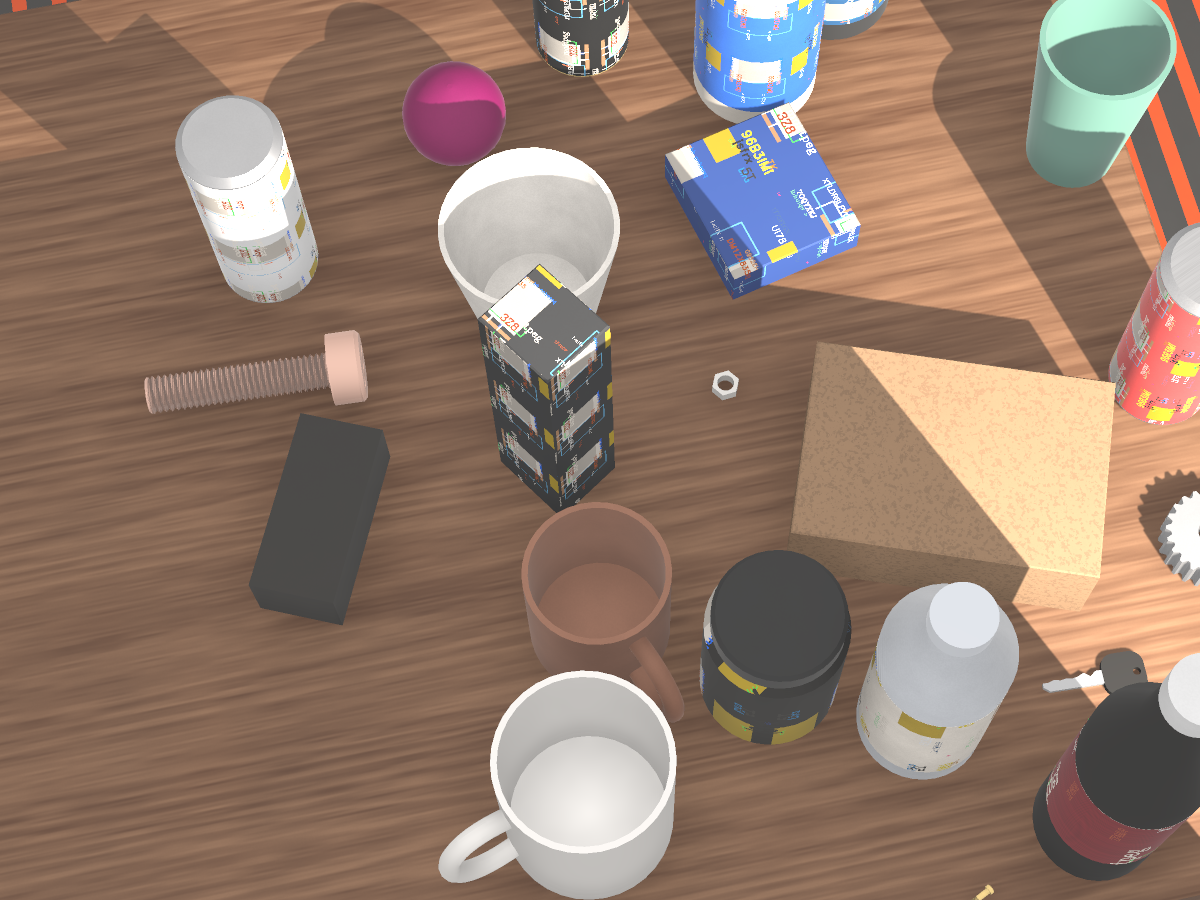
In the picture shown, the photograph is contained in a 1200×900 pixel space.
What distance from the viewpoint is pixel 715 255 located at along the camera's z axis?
117.1 centimetres

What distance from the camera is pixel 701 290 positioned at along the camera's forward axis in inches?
46.43

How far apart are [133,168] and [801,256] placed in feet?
1.232

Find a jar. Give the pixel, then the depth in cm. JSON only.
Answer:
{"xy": [774, 646], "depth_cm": 98.8}

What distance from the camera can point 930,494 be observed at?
3.522 ft

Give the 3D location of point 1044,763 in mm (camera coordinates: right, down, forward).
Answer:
(220, 155, 1077)

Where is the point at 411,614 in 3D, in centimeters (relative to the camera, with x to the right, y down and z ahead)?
(-9.6, 8.4, 111.3)

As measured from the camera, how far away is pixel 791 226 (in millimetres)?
1163

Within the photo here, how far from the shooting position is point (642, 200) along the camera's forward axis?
1.201m

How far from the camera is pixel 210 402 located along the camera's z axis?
1143 millimetres

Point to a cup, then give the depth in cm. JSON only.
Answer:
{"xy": [528, 225], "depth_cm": 116.4}

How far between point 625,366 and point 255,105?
9.44 inches

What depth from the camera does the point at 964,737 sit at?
39.64 inches

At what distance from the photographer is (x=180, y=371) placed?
116.7 centimetres

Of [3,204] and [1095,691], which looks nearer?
[1095,691]

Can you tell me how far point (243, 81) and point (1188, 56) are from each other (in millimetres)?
1199

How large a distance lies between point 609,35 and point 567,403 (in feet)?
0.916

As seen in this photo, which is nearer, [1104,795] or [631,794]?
[1104,795]

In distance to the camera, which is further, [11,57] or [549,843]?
[11,57]
